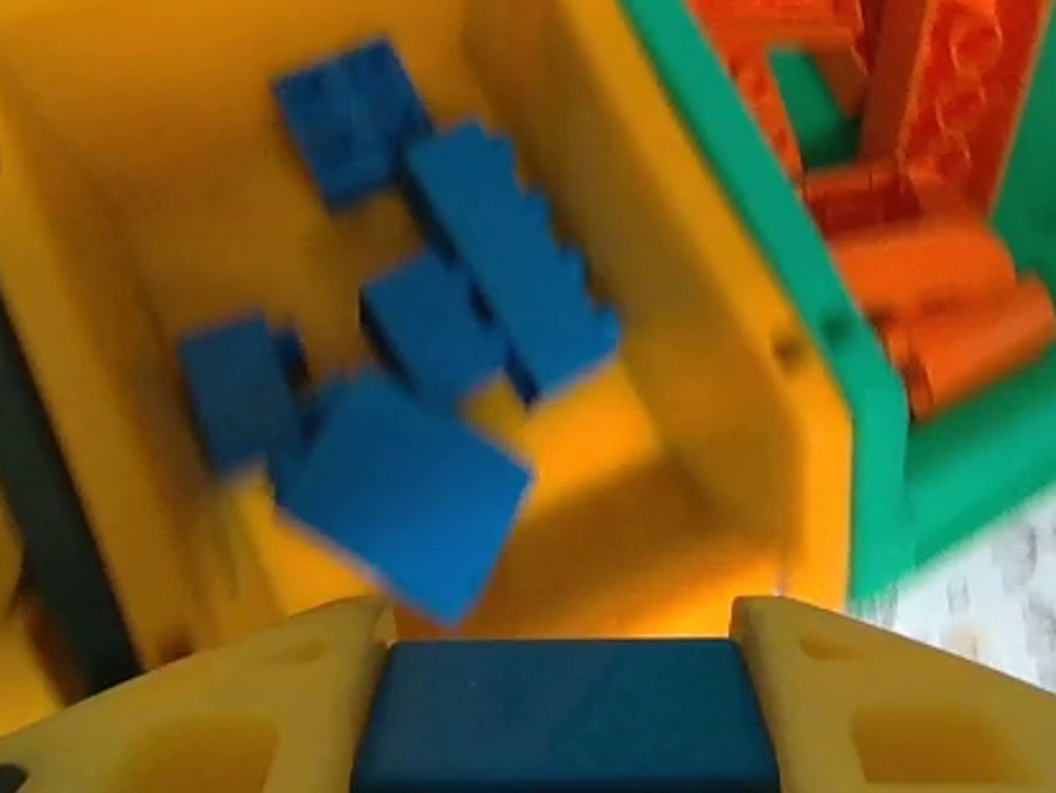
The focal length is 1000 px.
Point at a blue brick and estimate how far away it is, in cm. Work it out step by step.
Pixel: (548, 766)
Endpoints: (354, 767), (776, 767)
Span in pixels = 776 - 354 = 422 px
Physical span ≈ 2.8 cm
Distance from the camera = focal length × physical span / span in pixels = 1000 × 2.8 / 422 = 6.6 cm
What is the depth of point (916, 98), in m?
0.237
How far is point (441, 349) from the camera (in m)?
0.212
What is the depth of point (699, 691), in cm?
7.4
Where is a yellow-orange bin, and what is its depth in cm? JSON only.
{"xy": [144, 205], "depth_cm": 24.3}
